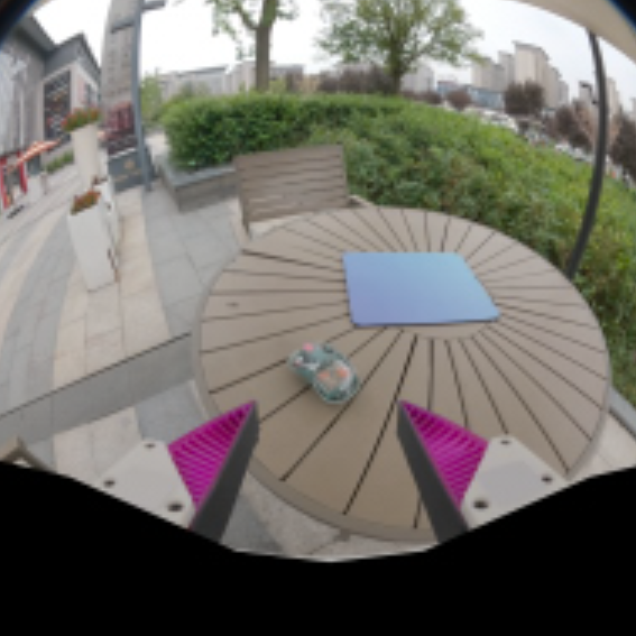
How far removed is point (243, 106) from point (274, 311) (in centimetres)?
333.8

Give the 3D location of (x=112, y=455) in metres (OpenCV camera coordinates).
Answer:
(-0.912, 0.633, 0.940)

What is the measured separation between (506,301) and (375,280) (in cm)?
25.9

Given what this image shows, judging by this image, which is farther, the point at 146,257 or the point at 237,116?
the point at 237,116

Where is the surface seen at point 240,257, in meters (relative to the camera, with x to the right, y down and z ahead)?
(-0.165, -0.126, 0.600)

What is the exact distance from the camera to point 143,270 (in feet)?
6.638

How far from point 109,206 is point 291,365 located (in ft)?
10.159

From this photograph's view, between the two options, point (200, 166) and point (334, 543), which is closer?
point (334, 543)

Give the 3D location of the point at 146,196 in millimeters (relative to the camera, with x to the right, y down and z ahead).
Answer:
(-2565, -1722, 3531)

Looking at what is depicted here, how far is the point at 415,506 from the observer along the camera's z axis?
9.47 inches

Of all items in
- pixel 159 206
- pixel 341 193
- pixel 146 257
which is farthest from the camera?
pixel 159 206

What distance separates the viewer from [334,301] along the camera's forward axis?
1.601 feet

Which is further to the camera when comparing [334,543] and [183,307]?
[183,307]

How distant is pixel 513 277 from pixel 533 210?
50.98 inches

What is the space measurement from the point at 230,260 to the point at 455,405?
496 millimetres

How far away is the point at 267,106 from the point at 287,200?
2642mm

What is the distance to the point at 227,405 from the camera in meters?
0.340

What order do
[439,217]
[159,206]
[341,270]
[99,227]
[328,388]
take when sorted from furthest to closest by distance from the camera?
[159,206]
[99,227]
[439,217]
[341,270]
[328,388]

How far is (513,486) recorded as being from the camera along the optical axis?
67mm

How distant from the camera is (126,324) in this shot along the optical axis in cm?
157.2

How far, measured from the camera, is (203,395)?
34.8 centimetres

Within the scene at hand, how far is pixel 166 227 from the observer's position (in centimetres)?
262.5

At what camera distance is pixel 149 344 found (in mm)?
1458
